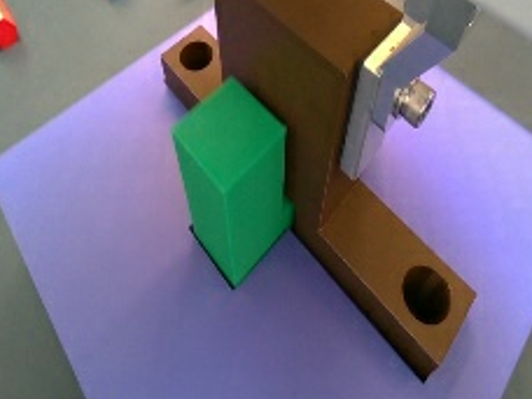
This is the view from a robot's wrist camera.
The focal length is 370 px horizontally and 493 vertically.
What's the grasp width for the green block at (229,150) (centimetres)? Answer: 3.8cm
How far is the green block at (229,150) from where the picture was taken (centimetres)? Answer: 12.7cm
